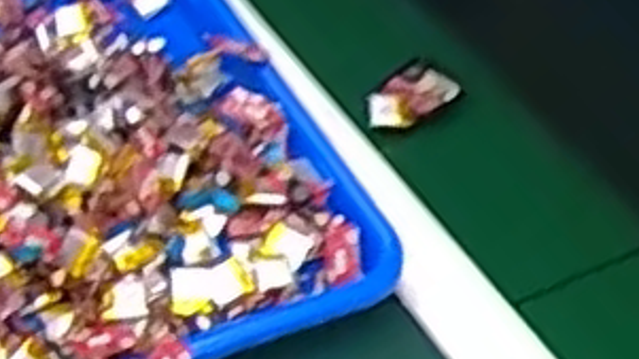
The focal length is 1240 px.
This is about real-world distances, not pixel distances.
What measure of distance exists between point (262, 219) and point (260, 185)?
0.054 ft

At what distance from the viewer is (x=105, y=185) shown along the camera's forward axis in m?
0.594

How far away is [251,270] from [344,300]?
0.050 meters

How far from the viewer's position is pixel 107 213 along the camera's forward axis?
1.936 feet

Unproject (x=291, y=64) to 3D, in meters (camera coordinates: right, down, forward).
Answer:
(-0.015, -0.062, 0.668)

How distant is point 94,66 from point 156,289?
123 mm

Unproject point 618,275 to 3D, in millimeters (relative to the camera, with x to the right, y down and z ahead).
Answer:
(143, 46, 617)

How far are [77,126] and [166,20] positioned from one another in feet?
0.472

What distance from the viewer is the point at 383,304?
1.840 ft

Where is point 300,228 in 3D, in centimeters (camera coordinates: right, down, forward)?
(-0.9, 2.3, 58.7)

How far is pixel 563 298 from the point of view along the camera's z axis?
2.047 feet

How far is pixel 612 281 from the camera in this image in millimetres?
618

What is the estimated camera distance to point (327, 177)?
1.973 feet

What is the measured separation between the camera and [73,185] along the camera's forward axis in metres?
0.591

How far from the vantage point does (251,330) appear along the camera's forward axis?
0.541m

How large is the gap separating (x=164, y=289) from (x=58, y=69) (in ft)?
0.409

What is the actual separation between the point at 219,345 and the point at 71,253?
8.0 cm

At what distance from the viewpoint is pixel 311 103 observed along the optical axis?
663 millimetres
